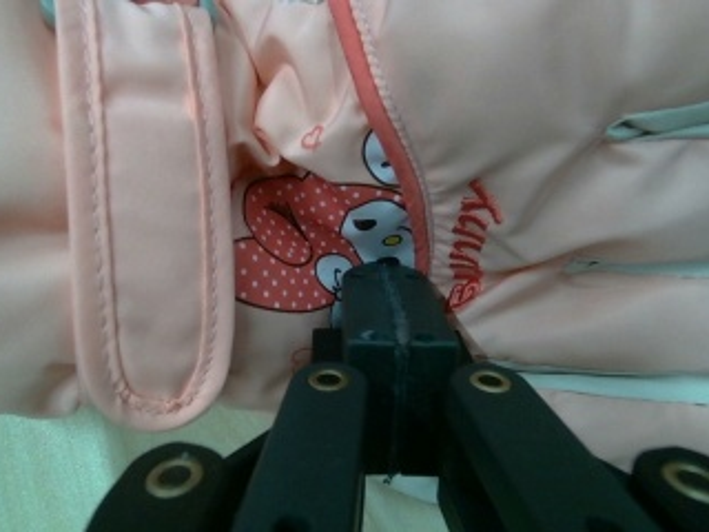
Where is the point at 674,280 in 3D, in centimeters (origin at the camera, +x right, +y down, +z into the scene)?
(6.3, 0.3, 9.8)

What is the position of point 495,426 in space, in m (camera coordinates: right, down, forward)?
(0.018, 0.020, 0.061)

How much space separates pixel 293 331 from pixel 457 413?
0.038 metres

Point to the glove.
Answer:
[581, 145]

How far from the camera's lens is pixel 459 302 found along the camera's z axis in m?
0.098

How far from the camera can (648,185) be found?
0.088 metres

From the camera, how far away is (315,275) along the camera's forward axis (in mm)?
93

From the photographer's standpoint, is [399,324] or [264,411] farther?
[264,411]

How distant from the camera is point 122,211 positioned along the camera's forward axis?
0.072 metres

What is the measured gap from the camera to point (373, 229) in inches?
3.64

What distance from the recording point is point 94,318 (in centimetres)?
7.3

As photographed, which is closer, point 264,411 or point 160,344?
point 160,344

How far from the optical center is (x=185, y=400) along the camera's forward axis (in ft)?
0.260

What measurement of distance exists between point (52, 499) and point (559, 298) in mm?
136

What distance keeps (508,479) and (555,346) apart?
0.160 ft

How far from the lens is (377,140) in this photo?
8.3 cm
